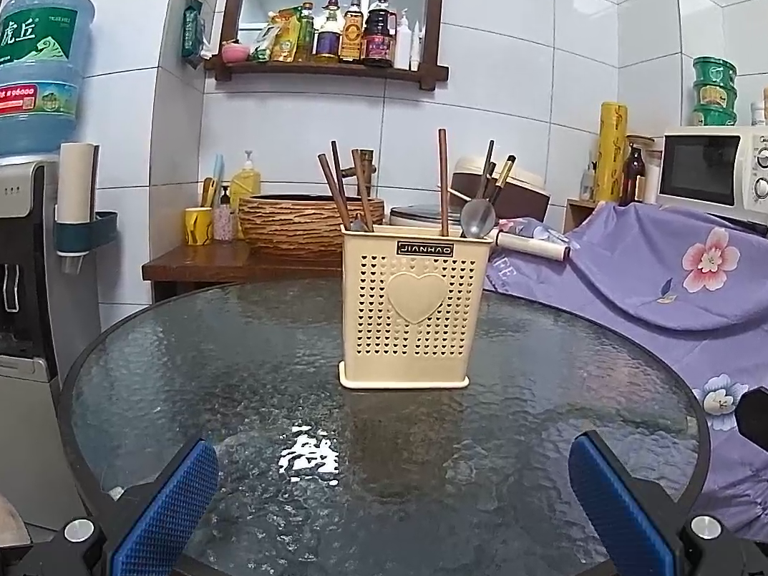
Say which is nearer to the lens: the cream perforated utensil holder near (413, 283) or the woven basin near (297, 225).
The cream perforated utensil holder, I think.

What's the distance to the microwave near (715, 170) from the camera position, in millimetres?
Roughly 883 millimetres from the viewpoint.

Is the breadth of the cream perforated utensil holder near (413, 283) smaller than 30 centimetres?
yes

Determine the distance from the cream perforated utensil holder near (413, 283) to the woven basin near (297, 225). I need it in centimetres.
roughly 64.0 centimetres

